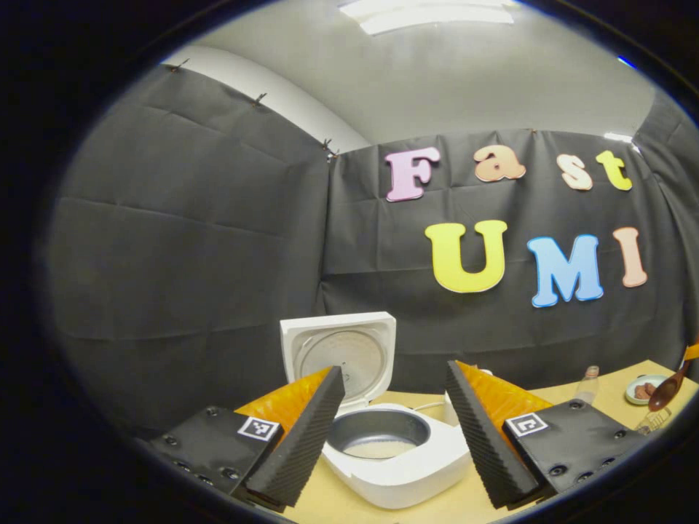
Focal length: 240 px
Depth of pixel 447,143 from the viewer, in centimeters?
about 103.8 centimeters
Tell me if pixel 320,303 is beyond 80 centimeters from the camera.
yes
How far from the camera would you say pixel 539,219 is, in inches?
about 28.3 inches
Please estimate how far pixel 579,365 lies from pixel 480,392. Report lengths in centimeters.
about 98.7 centimeters
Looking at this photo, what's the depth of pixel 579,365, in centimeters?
about 48.2 centimeters
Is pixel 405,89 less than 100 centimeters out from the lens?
no
